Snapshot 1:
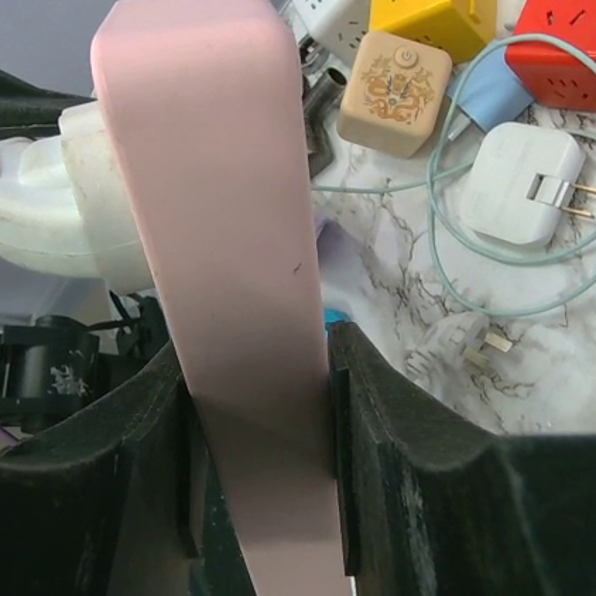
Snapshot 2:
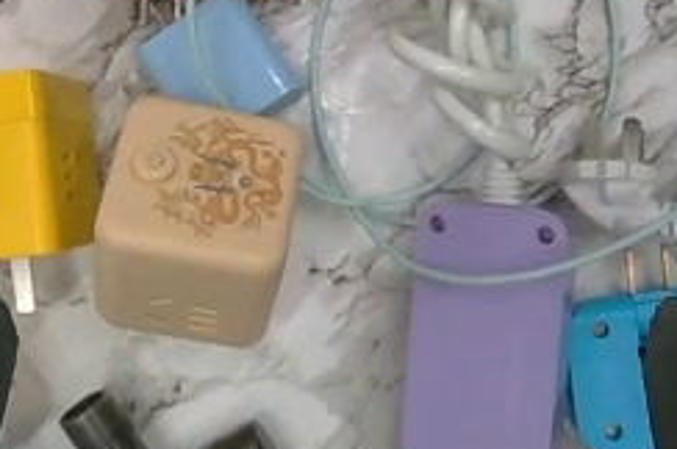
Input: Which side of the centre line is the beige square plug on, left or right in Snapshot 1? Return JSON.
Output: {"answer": "right"}
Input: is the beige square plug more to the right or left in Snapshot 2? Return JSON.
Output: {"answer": "left"}
